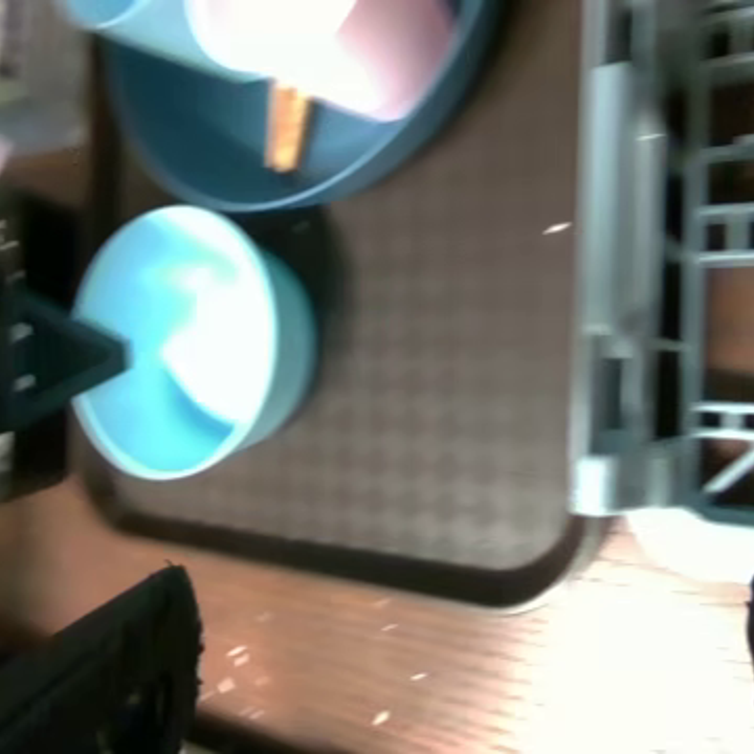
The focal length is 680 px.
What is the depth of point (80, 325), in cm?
30.9
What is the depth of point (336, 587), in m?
0.316
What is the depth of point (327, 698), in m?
0.319
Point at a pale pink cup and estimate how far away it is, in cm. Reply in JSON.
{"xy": [355, 51], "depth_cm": 23.1}
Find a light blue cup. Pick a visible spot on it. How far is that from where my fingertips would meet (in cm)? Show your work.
Where the fingertips would meet: pixel (457, 623), depth ≈ 9.5 cm
Light blue cup: pixel (206, 304), depth ≈ 34.5 cm
Forward = object depth - fingertip depth = 34.5 - 9.5 = 25.0 cm
Right of the fingertips ≈ -12.8 cm
Down from the fingertips ≈ -7.0 cm
Straight-line distance = √(forward² + right² + down²) = √(25.0² + (-12.8)² + (-7.0)²) = 28.9 cm
